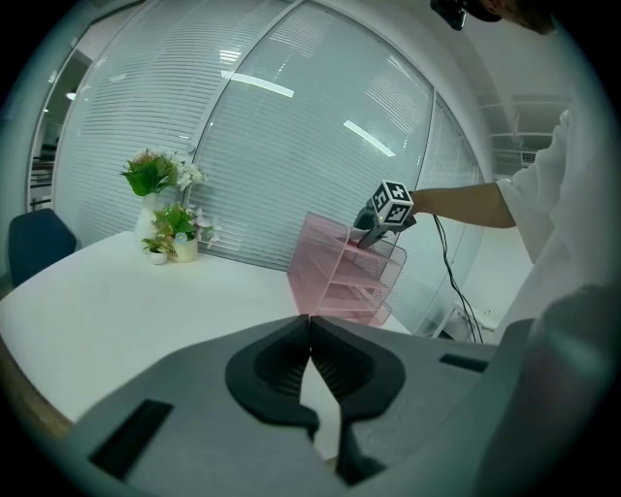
Find the distance between point (328, 227) and the camera. Report lengths in centimeters. Answer in a sentence. -> The distance from the camera to point (328, 227) is 38.8 cm.
Tell me the distance from the viewpoint to the tiered rack at (335, 277). Report lengths in centimeters. Answer in a sentence. -> The distance from the camera to the tiered rack at (335, 277) comes out to 34.8 cm.
When you look at this picture and think about how far things are from the camera, which would you say is nearer, point (428, 318) or point (277, 221)? Answer in a sentence. -> Of the two, point (428, 318) and point (277, 221), the one nearest the camera is point (277, 221).
Point (287, 293) or point (434, 248): which one is nearer the camera? Answer in a sentence. -> In the depth comparison of point (287, 293) and point (434, 248), the closer one is point (287, 293).
Give me the range from the camera to point (231, 206). Report lengths in centimeters. Answer in a sentence. -> Measured from the camera, point (231, 206) is 51.2 cm away.
What distance is point (220, 223) from the camera at? Report lengths in centimeters. Answer in a sentence. -> The range from the camera to point (220, 223) is 51.6 cm.
